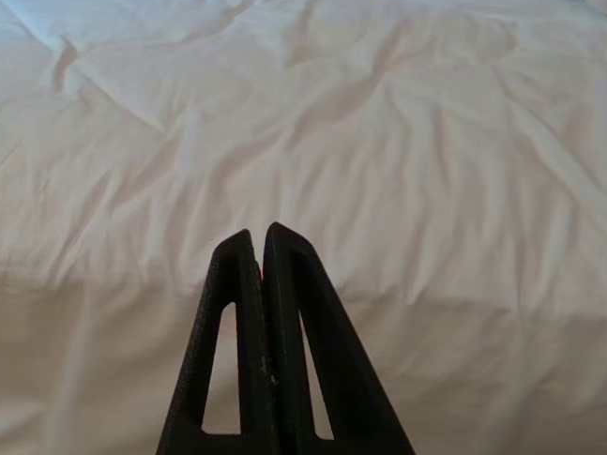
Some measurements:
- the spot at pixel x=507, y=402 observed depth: 44 cm
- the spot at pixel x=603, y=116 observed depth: 55 cm
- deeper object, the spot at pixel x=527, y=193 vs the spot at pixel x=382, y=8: the spot at pixel x=382, y=8
